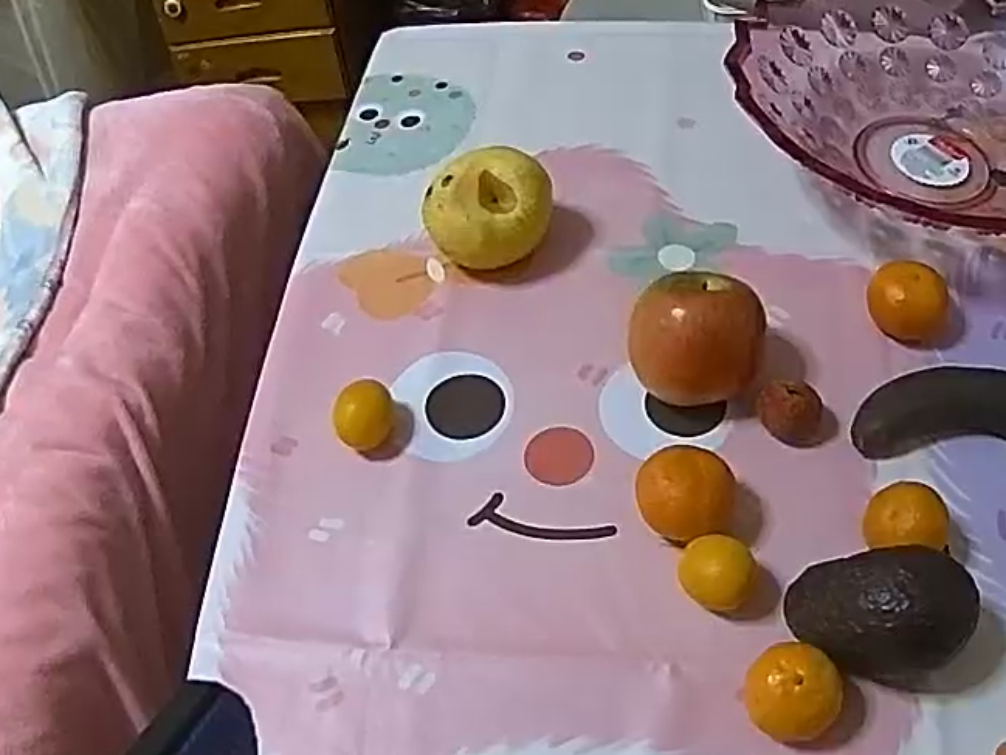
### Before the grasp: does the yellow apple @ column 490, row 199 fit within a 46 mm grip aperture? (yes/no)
no

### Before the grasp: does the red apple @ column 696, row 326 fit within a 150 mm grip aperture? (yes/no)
yes

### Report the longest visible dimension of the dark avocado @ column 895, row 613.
8.0 cm

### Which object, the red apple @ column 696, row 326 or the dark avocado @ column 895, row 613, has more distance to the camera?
the red apple

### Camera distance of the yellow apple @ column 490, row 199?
50.9 cm

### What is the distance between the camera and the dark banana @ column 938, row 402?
45.6 cm

